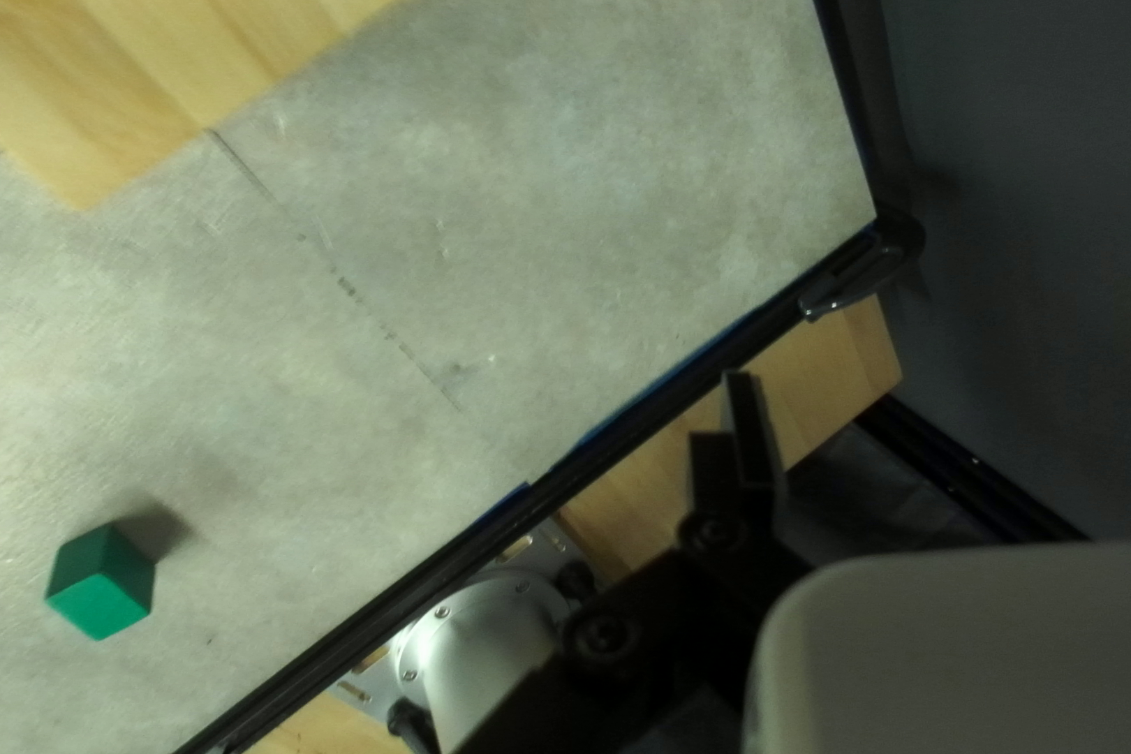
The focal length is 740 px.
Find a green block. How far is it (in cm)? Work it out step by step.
Position in the image: (100, 593)
Edges: (61, 546), (139, 619)
Apparent span = √((139 - 61)² + (619 - 546)²) = 107 px
Physical span ≈ 5.5 cm
Depth = focal length × physical span / apparent span = 740 × 5.5 / 107 = 38.0 cm
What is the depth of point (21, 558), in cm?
37.9
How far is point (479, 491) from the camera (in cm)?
48.4
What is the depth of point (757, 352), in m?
0.515
